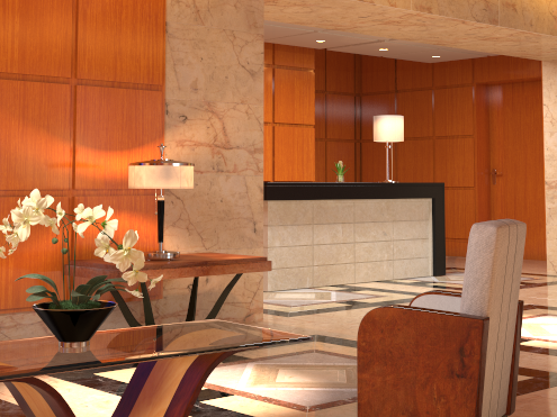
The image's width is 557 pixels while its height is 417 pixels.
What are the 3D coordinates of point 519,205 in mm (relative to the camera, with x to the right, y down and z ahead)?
(3649, -56, 15161)

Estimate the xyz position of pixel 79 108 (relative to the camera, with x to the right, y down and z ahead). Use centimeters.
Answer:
(-144, -72, 717)

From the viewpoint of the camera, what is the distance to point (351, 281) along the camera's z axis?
11.4m

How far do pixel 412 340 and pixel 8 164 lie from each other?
3.56 metres

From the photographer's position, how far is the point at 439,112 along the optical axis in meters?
15.8

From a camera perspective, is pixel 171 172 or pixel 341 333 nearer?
pixel 171 172

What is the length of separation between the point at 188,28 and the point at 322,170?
8860 millimetres

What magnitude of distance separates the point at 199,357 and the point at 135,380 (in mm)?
367

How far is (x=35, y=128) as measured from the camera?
22.8 ft

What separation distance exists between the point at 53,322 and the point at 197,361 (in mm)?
617

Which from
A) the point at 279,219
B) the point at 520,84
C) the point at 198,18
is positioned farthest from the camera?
the point at 520,84

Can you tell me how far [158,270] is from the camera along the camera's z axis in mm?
6610

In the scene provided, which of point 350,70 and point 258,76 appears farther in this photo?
point 350,70

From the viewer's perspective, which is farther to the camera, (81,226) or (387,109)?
(387,109)

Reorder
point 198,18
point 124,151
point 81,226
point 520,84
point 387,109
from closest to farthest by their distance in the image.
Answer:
point 81,226 < point 124,151 < point 198,18 < point 520,84 < point 387,109

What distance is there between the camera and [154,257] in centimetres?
684

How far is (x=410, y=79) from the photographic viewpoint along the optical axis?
1624cm

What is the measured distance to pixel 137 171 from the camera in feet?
22.3

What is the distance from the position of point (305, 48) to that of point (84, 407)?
9470mm

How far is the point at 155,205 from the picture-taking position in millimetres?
7007

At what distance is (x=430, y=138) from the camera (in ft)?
52.4

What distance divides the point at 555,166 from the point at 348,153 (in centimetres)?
485

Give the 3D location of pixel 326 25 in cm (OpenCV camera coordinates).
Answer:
(49, -185, 997)
